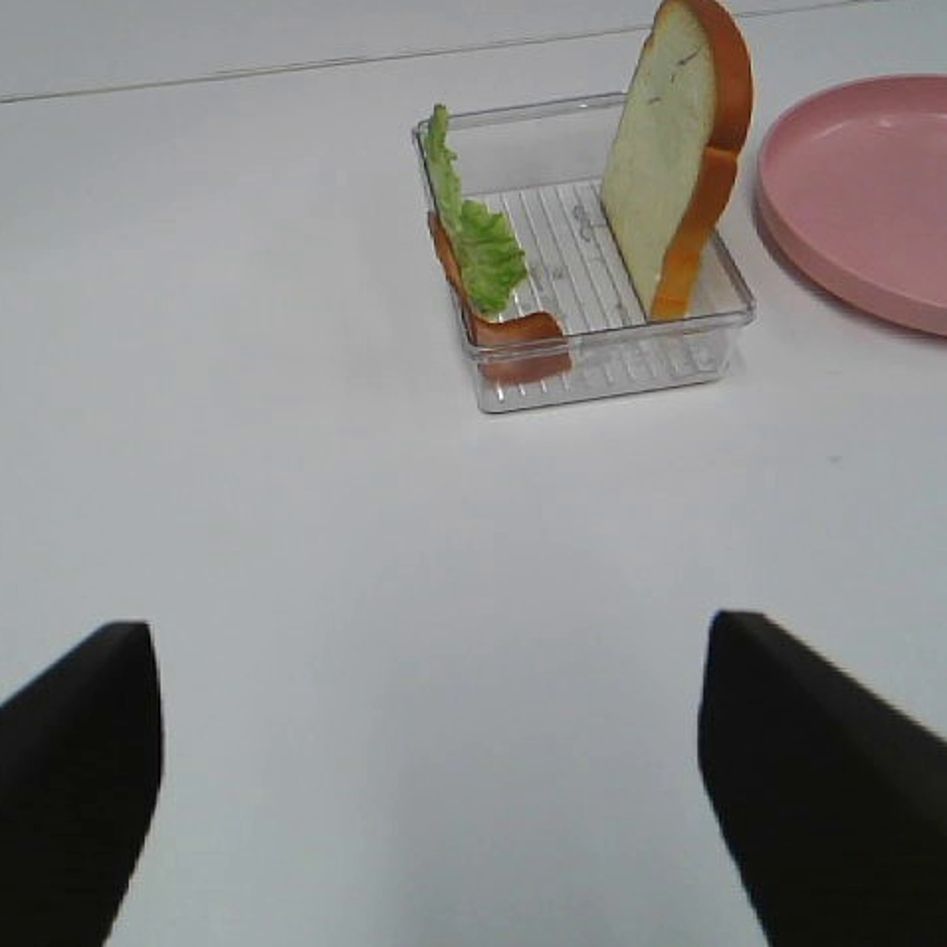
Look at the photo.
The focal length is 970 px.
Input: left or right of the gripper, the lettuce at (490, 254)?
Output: I'm going with right.
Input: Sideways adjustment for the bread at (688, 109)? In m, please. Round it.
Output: Around 0.12 m right.
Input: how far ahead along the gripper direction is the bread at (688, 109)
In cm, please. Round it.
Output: Close to 37 cm.
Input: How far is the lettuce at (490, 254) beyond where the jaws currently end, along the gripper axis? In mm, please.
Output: Still 443 mm.
